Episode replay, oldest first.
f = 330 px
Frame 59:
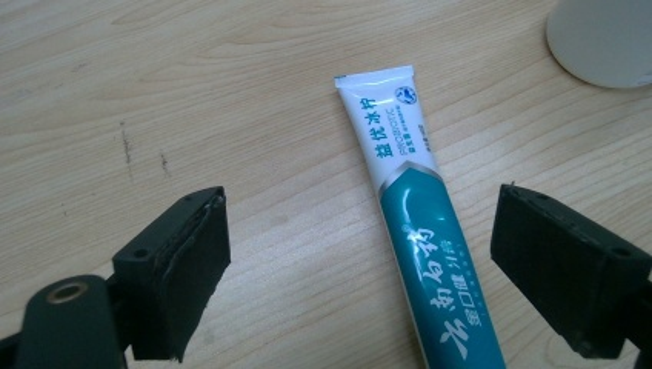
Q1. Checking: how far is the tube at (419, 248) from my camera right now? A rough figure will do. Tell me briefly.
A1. Around 148mm.

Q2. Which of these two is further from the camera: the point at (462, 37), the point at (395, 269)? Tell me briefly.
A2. The point at (462, 37) is deeper.

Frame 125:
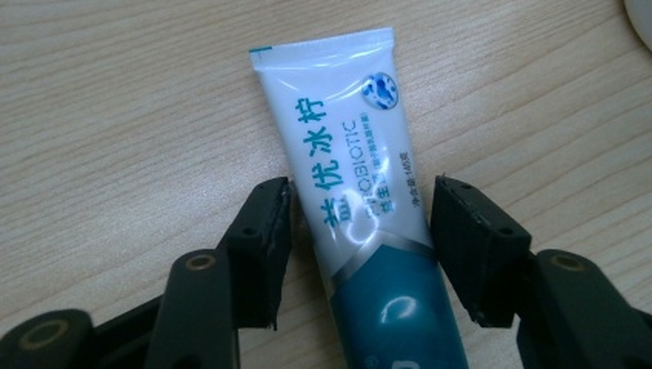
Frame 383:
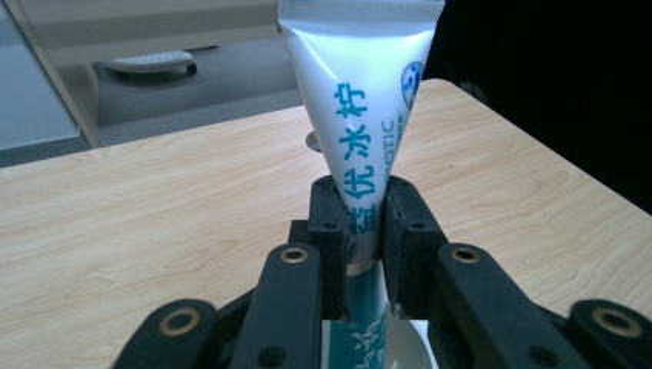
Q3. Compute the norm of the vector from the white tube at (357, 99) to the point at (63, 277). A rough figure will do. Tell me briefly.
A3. Looks like 295mm.

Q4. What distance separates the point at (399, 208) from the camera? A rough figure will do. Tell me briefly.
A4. 87mm, roughly.

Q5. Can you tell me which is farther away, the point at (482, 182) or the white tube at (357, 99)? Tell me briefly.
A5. I'd go with the point at (482, 182).

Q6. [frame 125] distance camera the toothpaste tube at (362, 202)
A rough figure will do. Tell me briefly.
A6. It's 94mm away.

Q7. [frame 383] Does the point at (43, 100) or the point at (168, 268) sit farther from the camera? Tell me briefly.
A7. The point at (43, 100) is the farther one.

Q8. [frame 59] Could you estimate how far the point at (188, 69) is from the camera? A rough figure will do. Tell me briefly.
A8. Around 214mm.

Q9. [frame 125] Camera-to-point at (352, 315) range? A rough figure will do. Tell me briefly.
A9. 89mm or so.

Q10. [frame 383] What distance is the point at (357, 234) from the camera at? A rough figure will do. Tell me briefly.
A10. It's roughly 94mm from the lens.

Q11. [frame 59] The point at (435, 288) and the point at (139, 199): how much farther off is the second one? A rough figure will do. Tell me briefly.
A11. My estimate is 49mm.

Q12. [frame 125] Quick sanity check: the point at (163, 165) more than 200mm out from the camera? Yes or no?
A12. no

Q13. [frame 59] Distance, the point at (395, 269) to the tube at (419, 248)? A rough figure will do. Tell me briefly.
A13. Roughly 25mm.

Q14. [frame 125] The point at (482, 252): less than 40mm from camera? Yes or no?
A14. no

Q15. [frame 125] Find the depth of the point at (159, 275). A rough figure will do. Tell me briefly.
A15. It's about 108mm away.

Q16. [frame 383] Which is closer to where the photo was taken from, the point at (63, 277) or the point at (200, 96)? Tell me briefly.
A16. It looks like the point at (63, 277) is nearer.

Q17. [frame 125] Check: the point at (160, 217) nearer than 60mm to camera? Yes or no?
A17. no

